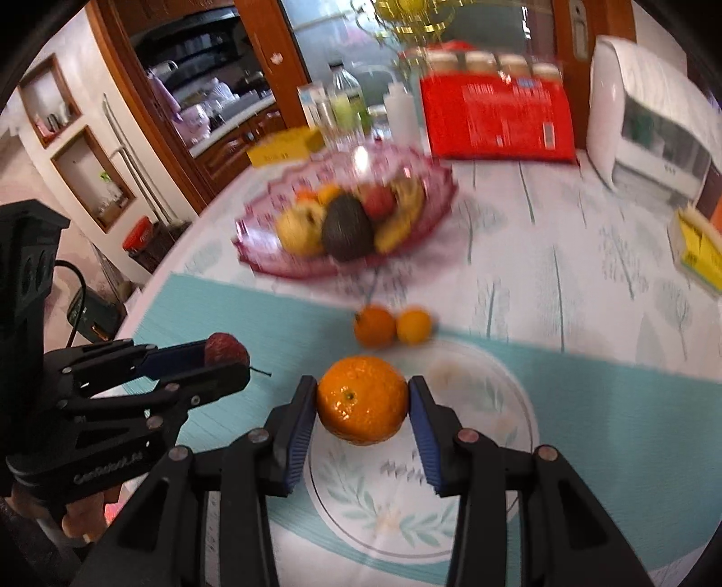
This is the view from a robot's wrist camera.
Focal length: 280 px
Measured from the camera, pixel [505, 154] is 36.6 cm away.
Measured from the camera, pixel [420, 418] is 9.9 cm away.
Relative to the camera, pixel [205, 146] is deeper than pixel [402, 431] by 84.8 cm.
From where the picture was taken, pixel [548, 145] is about 33.1 cm away.
